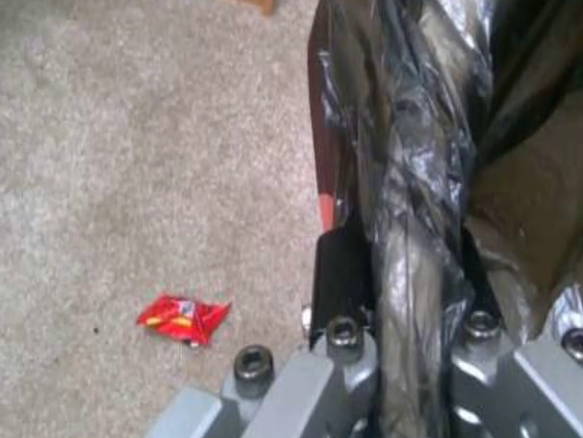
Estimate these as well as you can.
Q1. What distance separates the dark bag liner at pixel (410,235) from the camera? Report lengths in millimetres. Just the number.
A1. 107

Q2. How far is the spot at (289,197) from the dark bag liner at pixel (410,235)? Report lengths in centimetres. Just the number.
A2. 44.3

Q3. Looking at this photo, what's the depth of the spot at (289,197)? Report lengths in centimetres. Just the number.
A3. 54.9

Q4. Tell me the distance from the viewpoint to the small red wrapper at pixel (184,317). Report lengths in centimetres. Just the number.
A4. 45.2

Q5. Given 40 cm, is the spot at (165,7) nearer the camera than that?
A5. No

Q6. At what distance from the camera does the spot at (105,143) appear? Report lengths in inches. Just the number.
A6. 21.7

